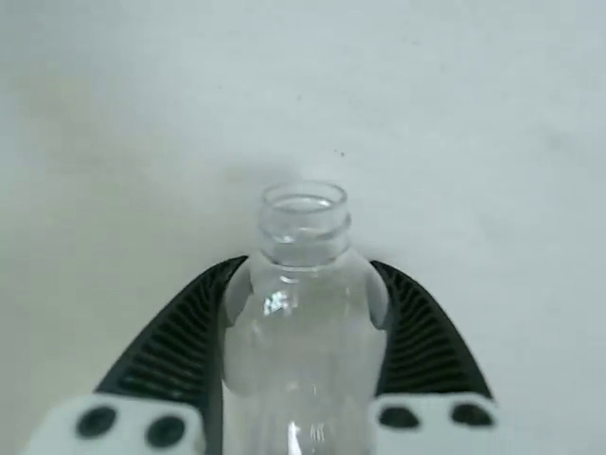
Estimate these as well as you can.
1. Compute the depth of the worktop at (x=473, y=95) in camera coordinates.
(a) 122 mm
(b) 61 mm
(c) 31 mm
a
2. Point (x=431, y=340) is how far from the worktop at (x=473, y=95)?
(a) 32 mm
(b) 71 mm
b
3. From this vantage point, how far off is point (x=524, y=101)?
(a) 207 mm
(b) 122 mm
b
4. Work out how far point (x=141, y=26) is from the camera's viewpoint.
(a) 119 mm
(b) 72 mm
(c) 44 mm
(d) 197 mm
a
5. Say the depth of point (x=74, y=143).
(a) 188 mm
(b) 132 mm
b
